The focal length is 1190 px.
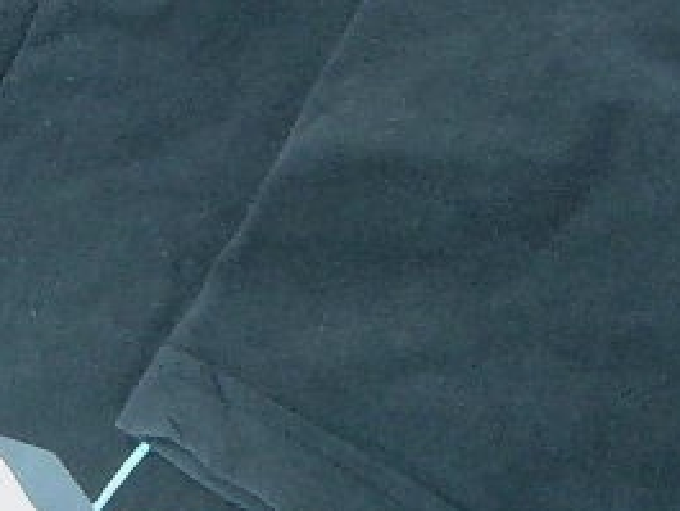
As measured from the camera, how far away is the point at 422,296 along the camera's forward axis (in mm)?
286

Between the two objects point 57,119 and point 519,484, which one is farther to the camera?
point 57,119

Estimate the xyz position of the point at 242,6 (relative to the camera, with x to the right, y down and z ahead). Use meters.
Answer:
(-0.026, -0.066, 0.310)

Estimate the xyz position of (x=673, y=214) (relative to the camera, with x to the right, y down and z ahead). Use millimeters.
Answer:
(72, -9, 268)

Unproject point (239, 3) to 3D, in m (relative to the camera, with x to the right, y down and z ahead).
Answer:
(-0.026, -0.067, 0.310)

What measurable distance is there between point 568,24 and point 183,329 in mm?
120

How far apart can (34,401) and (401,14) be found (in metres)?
0.143

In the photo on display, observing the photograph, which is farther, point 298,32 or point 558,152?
point 298,32

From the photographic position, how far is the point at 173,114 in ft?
1.031

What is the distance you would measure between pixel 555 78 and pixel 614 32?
17 millimetres

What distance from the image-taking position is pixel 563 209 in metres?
0.276

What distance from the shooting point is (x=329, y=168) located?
0.289 m

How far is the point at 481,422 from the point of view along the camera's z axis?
0.926ft

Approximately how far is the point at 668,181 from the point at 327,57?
90 mm

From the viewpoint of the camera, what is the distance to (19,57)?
323 mm

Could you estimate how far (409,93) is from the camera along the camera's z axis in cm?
28.8

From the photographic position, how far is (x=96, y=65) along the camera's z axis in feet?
1.046

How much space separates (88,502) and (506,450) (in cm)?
11.2

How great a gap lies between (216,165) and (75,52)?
0.052 meters

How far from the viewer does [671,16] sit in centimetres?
27.7

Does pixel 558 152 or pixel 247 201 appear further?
pixel 247 201
